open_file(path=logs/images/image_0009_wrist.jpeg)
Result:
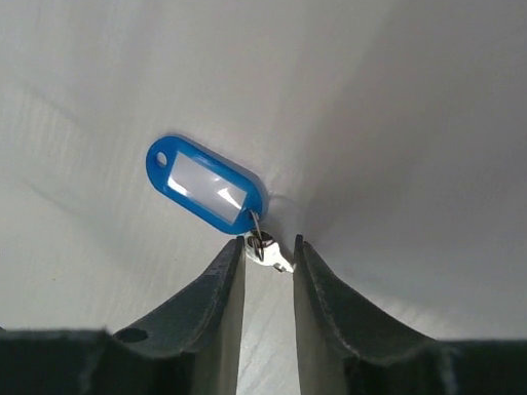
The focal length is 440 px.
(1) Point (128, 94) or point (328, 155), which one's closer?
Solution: Point (328, 155)
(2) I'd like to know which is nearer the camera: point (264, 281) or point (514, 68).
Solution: Point (514, 68)
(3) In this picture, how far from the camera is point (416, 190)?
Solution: 13.5 centimetres
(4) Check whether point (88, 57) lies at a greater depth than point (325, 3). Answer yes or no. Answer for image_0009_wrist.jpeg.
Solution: Yes
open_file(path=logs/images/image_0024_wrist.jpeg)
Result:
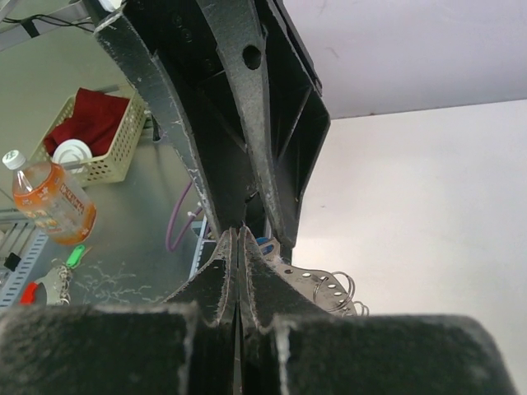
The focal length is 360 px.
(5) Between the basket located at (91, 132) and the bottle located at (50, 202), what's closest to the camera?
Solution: The bottle
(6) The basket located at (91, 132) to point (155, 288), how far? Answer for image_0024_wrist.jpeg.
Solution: 45.6 centimetres
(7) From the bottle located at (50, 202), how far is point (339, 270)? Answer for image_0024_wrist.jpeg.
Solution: 48.8 centimetres
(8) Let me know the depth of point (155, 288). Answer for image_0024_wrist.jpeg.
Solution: 57.1 centimetres
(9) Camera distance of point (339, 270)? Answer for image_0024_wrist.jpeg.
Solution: 53.7 centimetres
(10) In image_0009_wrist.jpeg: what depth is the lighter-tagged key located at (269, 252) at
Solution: 15.9 centimetres
